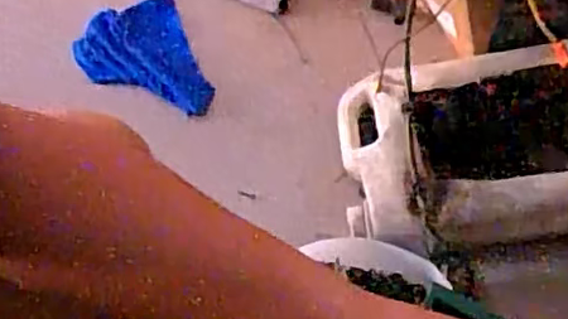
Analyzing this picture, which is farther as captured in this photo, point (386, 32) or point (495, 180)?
point (386, 32)

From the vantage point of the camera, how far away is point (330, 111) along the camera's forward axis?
40.39 inches

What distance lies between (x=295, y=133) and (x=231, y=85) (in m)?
0.125

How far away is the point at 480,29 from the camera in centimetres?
95.3

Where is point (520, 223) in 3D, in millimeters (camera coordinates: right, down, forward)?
(289, 78, 905)

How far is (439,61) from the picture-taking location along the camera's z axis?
994mm

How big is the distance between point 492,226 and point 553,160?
0.108 meters

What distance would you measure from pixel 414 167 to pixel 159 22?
450 mm

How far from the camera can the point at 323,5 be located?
1108mm

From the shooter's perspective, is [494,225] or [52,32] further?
[52,32]

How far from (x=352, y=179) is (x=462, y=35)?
0.785ft

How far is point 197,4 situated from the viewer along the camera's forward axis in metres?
1.115

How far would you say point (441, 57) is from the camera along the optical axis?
0.994m

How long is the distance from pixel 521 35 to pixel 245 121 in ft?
1.287

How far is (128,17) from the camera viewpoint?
1.108m

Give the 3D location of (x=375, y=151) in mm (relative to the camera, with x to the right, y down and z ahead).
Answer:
(116, -10, 938)

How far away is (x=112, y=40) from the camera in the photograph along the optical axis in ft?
3.605

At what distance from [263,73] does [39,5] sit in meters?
0.359

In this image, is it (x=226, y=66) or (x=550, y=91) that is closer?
(x=550, y=91)

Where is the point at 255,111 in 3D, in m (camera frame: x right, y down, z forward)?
(-0.040, -0.069, 1.058)

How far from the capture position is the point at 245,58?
1.085 metres
